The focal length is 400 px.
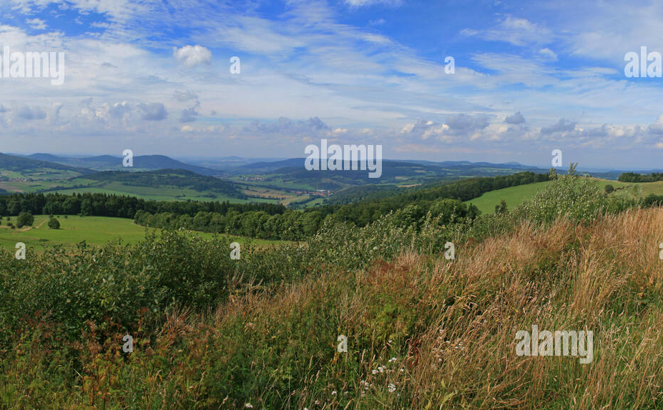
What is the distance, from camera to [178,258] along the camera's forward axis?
7.22 metres

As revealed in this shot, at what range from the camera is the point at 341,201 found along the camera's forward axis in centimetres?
7599

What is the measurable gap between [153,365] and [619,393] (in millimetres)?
3866

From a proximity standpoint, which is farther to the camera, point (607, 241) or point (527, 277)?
point (607, 241)

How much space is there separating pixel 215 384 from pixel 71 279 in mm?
3385

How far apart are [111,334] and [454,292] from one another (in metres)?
4.15

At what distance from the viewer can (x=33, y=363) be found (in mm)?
4409

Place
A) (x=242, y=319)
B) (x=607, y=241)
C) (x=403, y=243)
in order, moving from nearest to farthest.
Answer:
(x=242, y=319), (x=607, y=241), (x=403, y=243)

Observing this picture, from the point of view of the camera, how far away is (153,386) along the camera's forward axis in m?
3.27

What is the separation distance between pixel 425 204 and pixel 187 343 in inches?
1073

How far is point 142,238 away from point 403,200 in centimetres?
4049

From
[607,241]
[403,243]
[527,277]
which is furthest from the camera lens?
[403,243]

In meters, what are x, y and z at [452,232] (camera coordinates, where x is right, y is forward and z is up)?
(2.86, 9.50, -0.65)

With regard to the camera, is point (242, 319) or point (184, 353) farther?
point (242, 319)

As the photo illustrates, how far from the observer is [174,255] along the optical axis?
717cm

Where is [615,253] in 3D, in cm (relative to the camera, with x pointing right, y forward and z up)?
(455, 637, -77)

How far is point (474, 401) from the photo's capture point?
3.19 m

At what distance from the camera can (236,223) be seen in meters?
11.6

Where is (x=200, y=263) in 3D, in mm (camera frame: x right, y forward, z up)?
(-2361, 7444, -1065)

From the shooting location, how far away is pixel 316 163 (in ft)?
51.4

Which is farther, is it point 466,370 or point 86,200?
point 86,200

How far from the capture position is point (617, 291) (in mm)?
5243

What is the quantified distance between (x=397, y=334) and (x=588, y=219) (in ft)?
25.8
